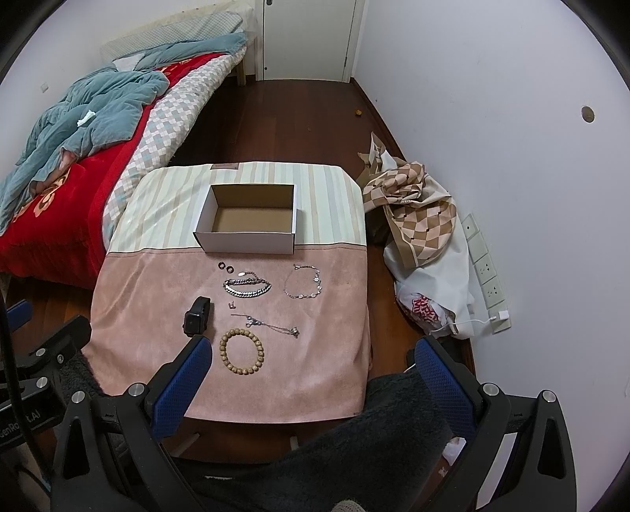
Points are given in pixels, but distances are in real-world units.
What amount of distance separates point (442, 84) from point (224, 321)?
121.8 centimetres

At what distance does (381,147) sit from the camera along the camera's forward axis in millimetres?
990

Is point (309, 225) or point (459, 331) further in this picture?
point (459, 331)

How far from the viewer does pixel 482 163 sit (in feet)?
2.148

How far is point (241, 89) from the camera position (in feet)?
5.609

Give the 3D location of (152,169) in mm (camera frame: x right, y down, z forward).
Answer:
(-485, -293, 566)

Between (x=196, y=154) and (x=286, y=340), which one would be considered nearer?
(x=286, y=340)

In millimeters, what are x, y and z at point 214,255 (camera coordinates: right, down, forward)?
(-193, -22, 446)

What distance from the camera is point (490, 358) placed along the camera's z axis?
0.647m

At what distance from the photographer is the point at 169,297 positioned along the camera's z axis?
0.396 m

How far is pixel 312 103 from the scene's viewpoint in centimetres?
161.5

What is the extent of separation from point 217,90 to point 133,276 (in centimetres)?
218.0

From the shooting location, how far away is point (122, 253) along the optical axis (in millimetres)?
418

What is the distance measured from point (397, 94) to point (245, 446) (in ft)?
6.277

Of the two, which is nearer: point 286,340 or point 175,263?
point 286,340

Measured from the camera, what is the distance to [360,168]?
1.270 m

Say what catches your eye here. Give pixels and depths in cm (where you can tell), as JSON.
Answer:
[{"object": "silver chain bracelet", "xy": [247, 288]}, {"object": "thin chain", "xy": [267, 323]}, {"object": "wooden bead bracelet", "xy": [241, 351]}, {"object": "cloth-covered table", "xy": [158, 315], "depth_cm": 37.7}, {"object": "thin charm bracelet", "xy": [303, 281]}, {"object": "open empty cardboard box", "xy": [248, 222], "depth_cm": 48.6}]

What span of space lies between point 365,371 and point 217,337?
0.258m
